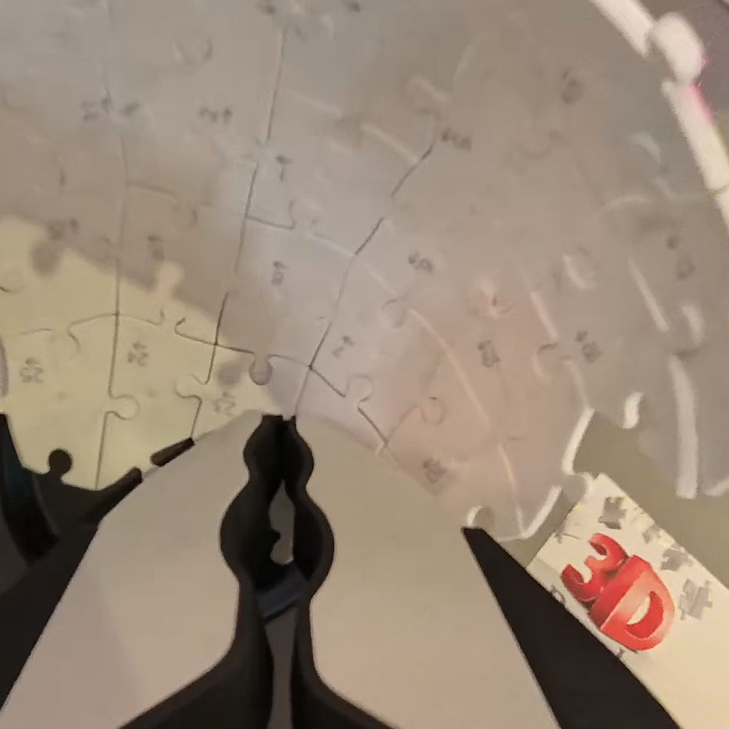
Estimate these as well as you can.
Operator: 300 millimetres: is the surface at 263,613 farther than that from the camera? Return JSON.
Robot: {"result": false}
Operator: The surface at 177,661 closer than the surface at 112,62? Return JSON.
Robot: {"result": true}
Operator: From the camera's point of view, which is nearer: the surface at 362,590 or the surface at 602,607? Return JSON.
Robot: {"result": "surface at 362,590"}
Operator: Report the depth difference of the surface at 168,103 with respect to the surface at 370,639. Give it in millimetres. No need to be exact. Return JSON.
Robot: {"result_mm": 22}
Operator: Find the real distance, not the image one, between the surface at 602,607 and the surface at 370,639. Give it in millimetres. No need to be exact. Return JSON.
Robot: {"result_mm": 115}
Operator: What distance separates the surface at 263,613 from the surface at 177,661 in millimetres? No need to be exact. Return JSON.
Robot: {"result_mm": 74}
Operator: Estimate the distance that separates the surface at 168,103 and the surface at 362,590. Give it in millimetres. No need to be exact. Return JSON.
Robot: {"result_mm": 76}
